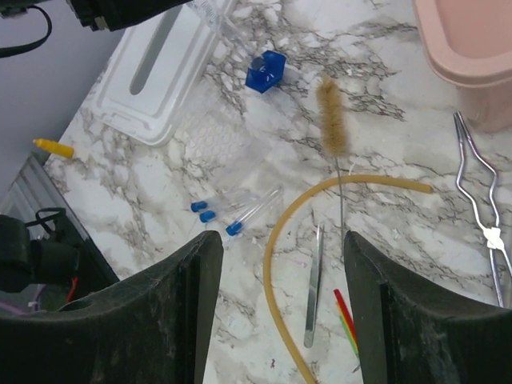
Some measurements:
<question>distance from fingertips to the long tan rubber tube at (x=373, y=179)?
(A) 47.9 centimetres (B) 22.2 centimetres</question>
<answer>B</answer>
